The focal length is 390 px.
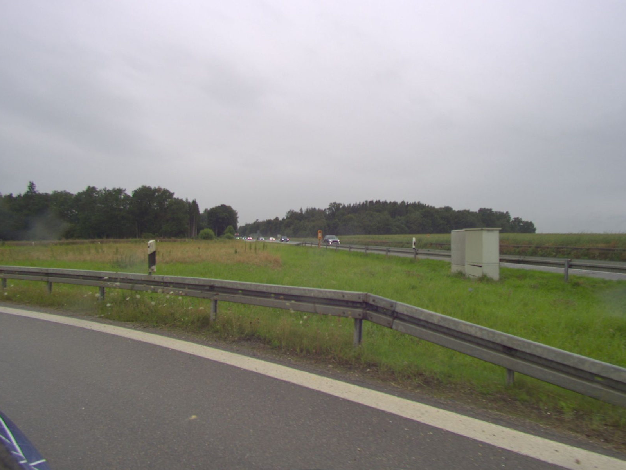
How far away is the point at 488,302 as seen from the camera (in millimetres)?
7974

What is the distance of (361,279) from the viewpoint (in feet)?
39.4

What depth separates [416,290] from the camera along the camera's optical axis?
9900 millimetres

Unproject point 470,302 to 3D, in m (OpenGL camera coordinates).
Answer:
(3.29, -1.36, -8.10)

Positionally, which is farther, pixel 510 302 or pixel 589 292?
pixel 589 292

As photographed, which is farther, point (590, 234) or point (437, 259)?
point (590, 234)

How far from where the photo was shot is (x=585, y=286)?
10.8 m

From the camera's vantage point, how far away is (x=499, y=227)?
12567 mm

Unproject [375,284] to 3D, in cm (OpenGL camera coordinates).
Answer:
(165, -128, -1026)

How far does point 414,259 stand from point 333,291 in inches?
534

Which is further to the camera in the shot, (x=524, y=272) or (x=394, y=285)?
(x=524, y=272)

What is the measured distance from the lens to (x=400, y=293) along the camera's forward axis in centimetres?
940

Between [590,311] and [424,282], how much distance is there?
4601 mm

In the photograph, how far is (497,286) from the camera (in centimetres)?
1097

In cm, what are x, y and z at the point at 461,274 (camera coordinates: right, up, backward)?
(506, -130, -1329)

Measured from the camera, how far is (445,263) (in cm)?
1901

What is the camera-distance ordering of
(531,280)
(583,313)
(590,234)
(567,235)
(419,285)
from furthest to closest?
(567,235) → (590,234) → (531,280) → (419,285) → (583,313)

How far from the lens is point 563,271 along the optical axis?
41.7 ft

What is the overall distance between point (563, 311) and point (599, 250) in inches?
888

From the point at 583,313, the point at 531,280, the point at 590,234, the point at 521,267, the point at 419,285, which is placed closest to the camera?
the point at 583,313

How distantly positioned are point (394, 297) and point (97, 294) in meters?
6.88

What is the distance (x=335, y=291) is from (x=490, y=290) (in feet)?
13.6

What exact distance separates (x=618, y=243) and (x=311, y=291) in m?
24.4
